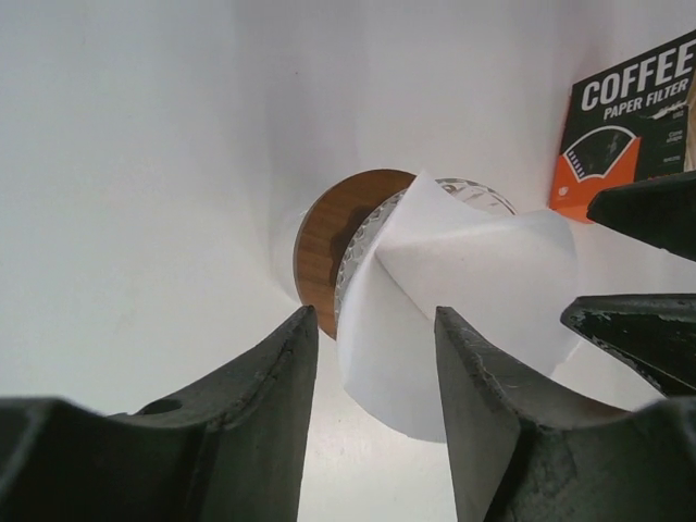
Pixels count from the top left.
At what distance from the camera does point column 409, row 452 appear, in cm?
~41.3cm

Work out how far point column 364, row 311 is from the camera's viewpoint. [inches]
~6.4in

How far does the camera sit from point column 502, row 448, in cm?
~6.6cm

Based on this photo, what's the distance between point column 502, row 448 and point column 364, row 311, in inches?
~3.9in

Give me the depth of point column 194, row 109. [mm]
~358mm

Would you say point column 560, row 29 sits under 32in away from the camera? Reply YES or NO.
YES

